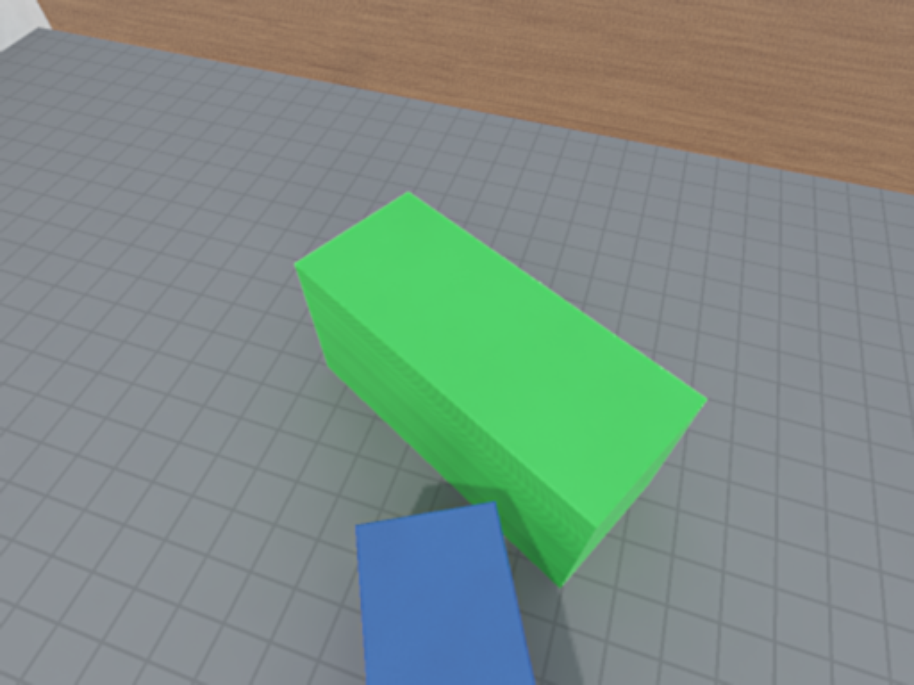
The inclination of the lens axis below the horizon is 54 degrees.
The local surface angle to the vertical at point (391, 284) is 90 degrees.
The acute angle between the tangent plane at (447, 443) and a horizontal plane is 90 degrees.
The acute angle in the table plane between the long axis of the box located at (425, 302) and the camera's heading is 45 degrees.
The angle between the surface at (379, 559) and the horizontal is 0 degrees.
